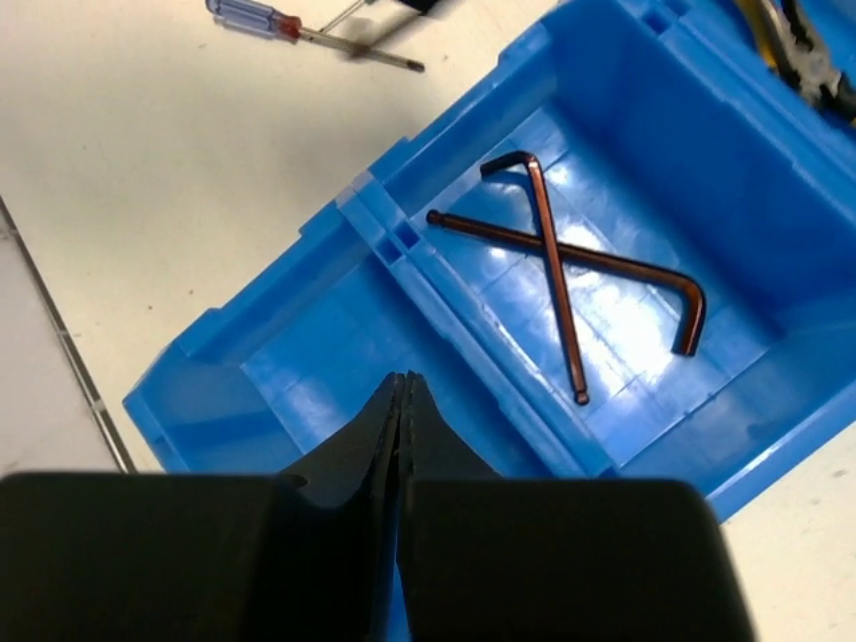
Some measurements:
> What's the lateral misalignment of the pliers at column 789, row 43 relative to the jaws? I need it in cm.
Measured sideways from the fingers, the position of the pliers at column 789, row 43 is 20.8 cm to the right.
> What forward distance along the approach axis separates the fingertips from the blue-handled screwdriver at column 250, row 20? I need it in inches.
In the pointing direction, the distance still to close between the jaws and the blue-handled screwdriver at column 250, row 20 is 13.1 in.
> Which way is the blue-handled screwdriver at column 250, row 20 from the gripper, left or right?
Relative to my fingers, the blue-handled screwdriver at column 250, row 20 is on my left.
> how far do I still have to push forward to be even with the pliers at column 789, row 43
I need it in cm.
The remaining forward travel before the fingers are even with the pliers at column 789, row 43 is 22.8 cm.
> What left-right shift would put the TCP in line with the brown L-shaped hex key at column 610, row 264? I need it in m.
Relative to the jaws, the side-to-side position of the brown L-shaped hex key at column 610, row 264 is 0.114 m to the right.
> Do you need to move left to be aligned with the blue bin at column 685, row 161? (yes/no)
no
